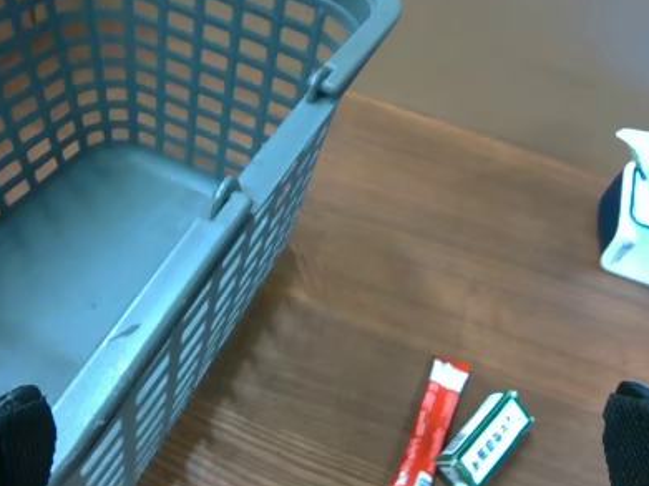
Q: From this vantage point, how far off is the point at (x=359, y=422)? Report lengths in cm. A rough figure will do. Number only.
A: 46
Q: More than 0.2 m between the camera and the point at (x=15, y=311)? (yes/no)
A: yes
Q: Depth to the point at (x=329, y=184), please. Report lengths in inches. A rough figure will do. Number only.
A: 25
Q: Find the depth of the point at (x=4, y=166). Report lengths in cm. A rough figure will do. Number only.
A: 46
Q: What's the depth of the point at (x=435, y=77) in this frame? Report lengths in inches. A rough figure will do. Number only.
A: 28
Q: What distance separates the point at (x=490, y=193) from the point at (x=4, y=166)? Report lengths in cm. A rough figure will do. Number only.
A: 53
